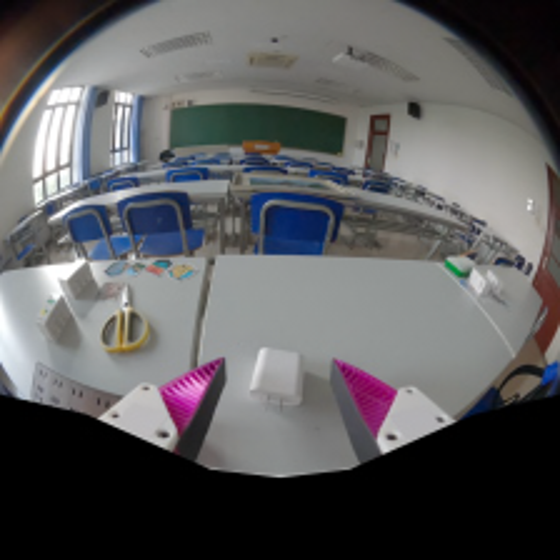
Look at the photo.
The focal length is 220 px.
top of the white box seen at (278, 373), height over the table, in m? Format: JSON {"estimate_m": 0.038}
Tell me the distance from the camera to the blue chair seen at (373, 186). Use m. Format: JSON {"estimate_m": 1.866}
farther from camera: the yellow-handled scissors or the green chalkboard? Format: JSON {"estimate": "green chalkboard"}
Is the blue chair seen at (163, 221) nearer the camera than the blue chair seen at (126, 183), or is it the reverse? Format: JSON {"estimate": "blue chair seen at (163, 221)"}
